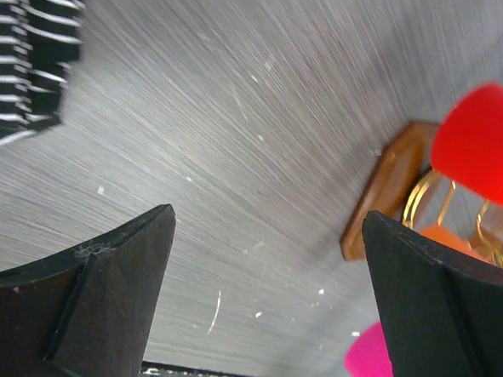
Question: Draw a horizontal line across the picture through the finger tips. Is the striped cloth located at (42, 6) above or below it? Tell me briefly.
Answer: In the picture, the striped cloth located at (42, 6) is above the finger tips.

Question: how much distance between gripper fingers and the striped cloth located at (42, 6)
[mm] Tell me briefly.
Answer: 159 millimetres from the fingertips.

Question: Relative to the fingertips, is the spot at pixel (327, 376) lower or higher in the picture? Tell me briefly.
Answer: The spot at pixel (327, 376) is lower in the picture.

